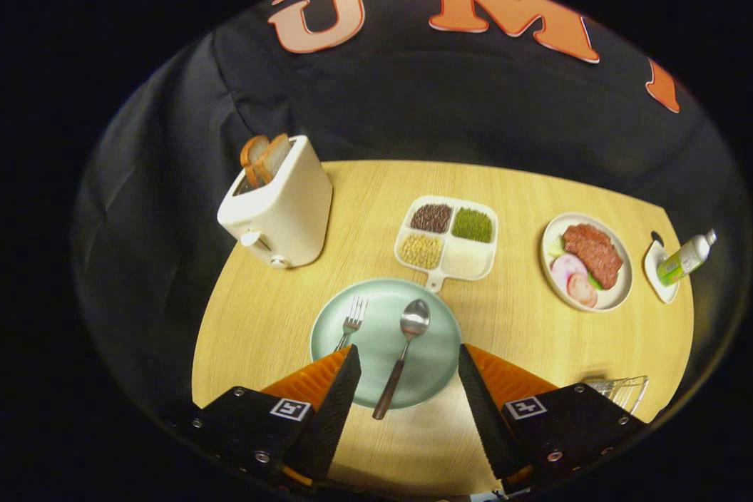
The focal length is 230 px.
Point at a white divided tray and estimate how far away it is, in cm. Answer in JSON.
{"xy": [456, 244], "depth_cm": 38.7}
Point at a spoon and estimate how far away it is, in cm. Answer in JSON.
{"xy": [415, 317], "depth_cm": 32.2}
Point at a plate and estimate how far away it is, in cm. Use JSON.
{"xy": [431, 360], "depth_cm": 28.9}
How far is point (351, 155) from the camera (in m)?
0.72
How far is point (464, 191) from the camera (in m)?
0.48
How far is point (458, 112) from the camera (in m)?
0.47
